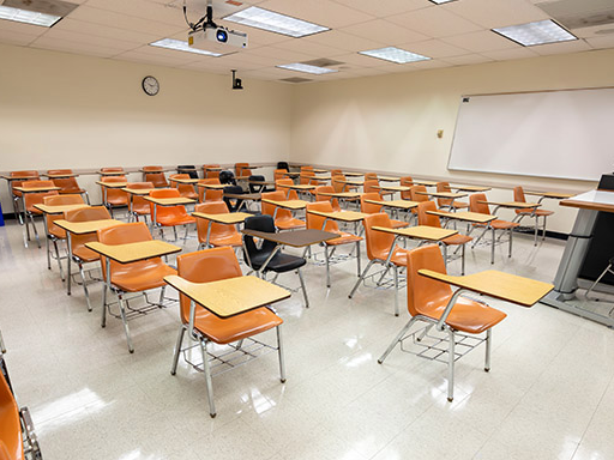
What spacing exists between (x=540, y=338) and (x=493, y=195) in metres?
5.24

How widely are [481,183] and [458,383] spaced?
20.7ft

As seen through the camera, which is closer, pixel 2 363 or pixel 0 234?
pixel 2 363

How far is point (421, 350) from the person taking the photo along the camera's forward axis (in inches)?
120

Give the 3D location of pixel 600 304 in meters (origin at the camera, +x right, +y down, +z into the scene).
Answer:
(3.12, 0.81, 4.31)

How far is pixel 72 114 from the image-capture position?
6.90 m

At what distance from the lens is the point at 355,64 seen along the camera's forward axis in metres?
7.67

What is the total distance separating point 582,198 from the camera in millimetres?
3932

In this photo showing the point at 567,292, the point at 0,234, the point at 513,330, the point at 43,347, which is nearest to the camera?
the point at 43,347

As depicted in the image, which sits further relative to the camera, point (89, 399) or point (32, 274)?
point (32, 274)

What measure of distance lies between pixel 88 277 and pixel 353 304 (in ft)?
9.90

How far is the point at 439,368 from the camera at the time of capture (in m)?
2.83

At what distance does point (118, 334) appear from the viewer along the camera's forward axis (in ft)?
9.28

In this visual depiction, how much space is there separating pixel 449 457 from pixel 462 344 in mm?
1106

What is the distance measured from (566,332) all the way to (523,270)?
72.6 inches

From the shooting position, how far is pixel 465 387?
2.65 metres

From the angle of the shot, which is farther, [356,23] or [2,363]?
[356,23]

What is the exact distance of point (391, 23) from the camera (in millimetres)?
4825

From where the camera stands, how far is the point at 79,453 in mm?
1746

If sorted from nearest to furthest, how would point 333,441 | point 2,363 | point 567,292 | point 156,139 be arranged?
1. point 2,363
2. point 333,441
3. point 567,292
4. point 156,139

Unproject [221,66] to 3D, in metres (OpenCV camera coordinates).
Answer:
(-2.01, -3.74, 7.99)

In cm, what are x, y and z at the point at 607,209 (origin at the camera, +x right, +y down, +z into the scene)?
(249, -17, 337)

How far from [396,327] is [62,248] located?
469 cm
